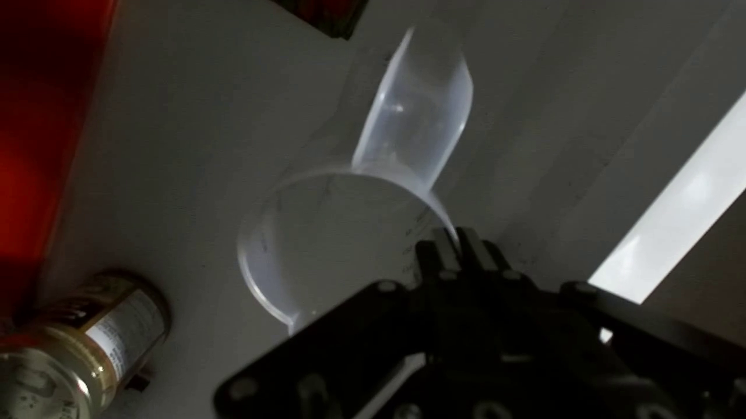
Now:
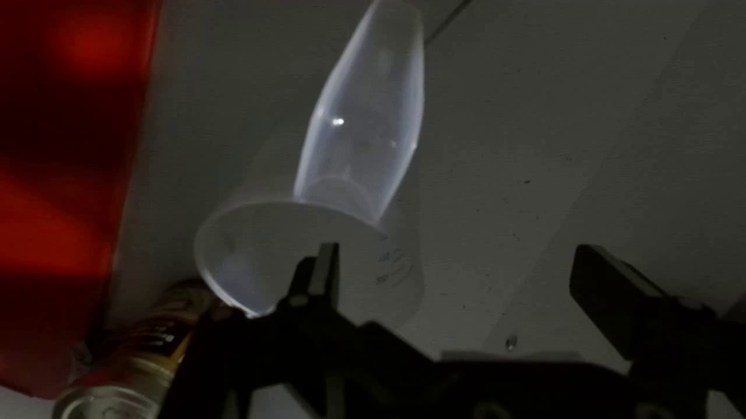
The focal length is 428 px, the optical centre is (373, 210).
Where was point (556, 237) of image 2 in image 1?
hidden
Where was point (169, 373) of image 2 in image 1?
[75, 342]
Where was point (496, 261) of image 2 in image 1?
hidden
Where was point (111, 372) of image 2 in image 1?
[26, 337]
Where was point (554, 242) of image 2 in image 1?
hidden
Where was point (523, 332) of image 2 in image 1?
hidden
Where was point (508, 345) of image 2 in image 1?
hidden
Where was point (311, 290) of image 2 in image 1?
on the gripper
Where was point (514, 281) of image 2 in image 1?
hidden
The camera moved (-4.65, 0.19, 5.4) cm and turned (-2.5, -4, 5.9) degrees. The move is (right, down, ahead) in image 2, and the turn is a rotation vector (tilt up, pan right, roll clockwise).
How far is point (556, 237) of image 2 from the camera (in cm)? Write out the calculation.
Same point in image 1: hidden, so can't triangulate
Estimated depth ~ 23.6 cm
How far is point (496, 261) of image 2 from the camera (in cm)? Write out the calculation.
Same point in image 1: hidden, so can't triangulate
Estimated depth ~ 24.5 cm
